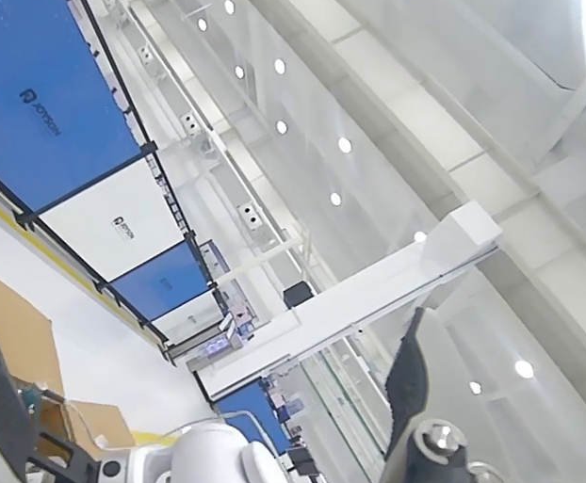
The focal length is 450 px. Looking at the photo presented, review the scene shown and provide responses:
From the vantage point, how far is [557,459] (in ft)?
20.82

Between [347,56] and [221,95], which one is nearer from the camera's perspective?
[347,56]

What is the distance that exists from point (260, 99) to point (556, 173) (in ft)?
16.17

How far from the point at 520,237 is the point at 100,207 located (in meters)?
4.62

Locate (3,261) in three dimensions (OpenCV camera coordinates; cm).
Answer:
(-162.4, 9.1, 228.0)

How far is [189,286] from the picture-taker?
489.5cm

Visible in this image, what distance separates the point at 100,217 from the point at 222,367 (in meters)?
3.50

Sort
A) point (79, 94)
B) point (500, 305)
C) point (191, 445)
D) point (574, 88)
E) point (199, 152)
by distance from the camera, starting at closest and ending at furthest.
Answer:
point (191, 445) < point (79, 94) < point (574, 88) < point (500, 305) < point (199, 152)

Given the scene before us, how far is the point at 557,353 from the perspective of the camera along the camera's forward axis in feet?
19.41

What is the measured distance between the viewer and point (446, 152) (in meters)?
6.02

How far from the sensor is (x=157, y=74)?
8.01 metres

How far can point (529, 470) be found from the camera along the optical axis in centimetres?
653.1

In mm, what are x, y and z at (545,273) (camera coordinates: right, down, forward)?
(2706, 369, 5488)

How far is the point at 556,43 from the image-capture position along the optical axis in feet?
16.72

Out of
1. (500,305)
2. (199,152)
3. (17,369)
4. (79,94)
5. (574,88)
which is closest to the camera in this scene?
(17,369)

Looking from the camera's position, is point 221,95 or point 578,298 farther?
point 221,95

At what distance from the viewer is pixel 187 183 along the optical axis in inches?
304.22

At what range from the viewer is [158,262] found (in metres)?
4.22

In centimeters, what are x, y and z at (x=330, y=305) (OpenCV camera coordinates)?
(50.0, 87.3, 630.9)

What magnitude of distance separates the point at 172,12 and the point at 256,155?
3277 millimetres

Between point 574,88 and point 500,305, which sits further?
point 500,305

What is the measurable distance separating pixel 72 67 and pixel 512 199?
507.7cm

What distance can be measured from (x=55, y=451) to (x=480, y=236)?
18.603 feet
